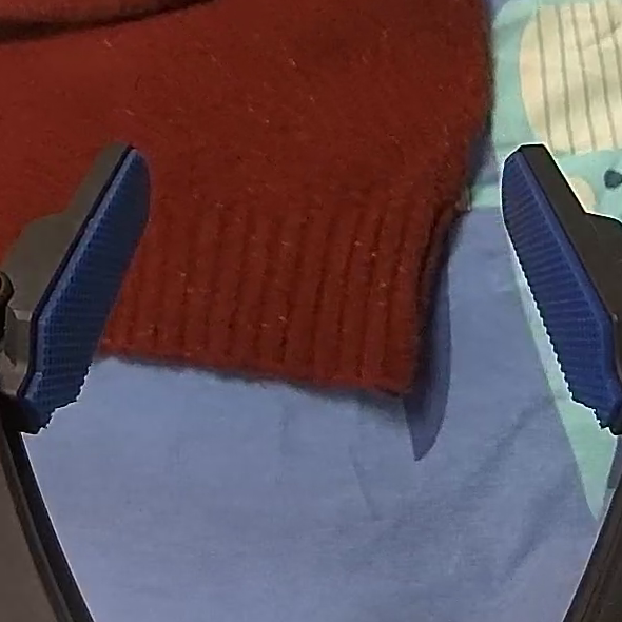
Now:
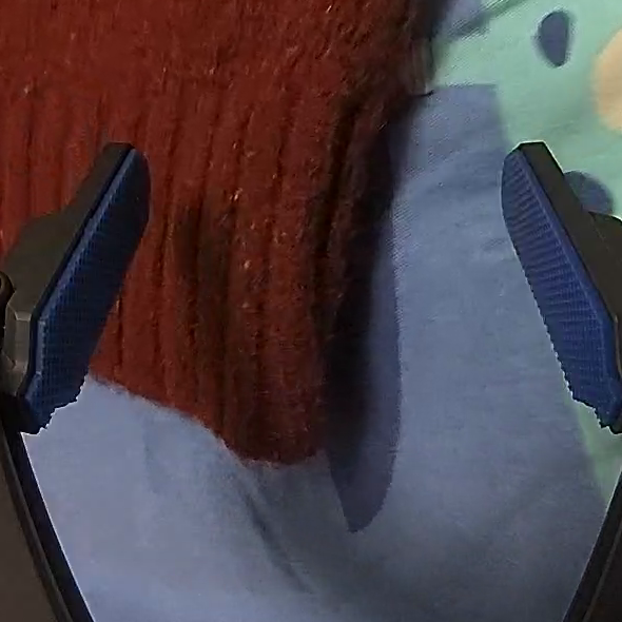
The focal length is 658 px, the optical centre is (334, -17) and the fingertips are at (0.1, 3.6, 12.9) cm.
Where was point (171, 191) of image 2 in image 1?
[329, 258]
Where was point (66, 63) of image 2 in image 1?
[250, 192]
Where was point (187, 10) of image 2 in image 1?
[341, 166]
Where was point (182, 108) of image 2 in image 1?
[338, 214]
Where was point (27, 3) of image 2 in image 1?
[217, 155]
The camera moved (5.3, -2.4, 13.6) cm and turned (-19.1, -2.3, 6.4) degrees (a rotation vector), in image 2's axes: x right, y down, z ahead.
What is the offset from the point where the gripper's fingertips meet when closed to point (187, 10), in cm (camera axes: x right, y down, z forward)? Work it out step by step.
Match in image 1: (341, 166)
Lens distortion: small
With the camera's turn undone = (341, 166) rotated by (19.1, 2.3, -6.4) degrees = (375, -61)
Disparity in x = 375 − 187 = 188 px
Pixels from centre = 375 − 334 = 41 px
Depth = (focal length × move right − pixels from centre × move ahead) ÷ disparity = (658 × 5.3 − 41 × 13.6) ÷ 188 = (3487.4 − 557.6) ÷ 188 = 2929.8 ÷ 188 = 15.6 cm
Right of the camera = (x − centre x) × depth ÷ focal length = (187 − 334) × 15.6 ÷ 658 = -3.5 cm
Down from the camera = (y − centre y) × depth ÷ focal length = (10 − (-17)) × 15.6 ÷ 658 = 0.6 cm
Offset = (right, down, depth) − fingertips = (-3.5, 0.6, 15.6) − (0.1, 3.6, 12.9) = (-3.6, -3.0, 2.7) cm
Between the fingers? no
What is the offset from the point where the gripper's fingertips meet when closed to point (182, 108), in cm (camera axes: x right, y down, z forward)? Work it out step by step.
Match in image 1: (338, 214)
Lens distortion: small
With the camera's turn undone = (338, 214) rotated by (19.1, 2.3, -6.4) degrees = (376, -17)
Disparity in x = 376 − 182 = 194 px
Pixels from centre = 376 − 334 = 42 px
Depth = (focal length × move right − pixels from centre × move ahead) ÷ disparity = (658 × 5.3 − 42 × 13.6) ÷ 194 = (3487.4 − 571.2) ÷ 194 = 2916.2 ÷ 194 = 15.0 cm
Right of the camera ≈ -3.6 cm
Down from the camera ≈ 3.0 cm
Offset = (right, down, depth) − fingertips = (-3.6, 3.0, 15.0) − (0.1, 3.6, 12.9) = (-3.7, -0.6, 2.1) cm
Between the fingers? no
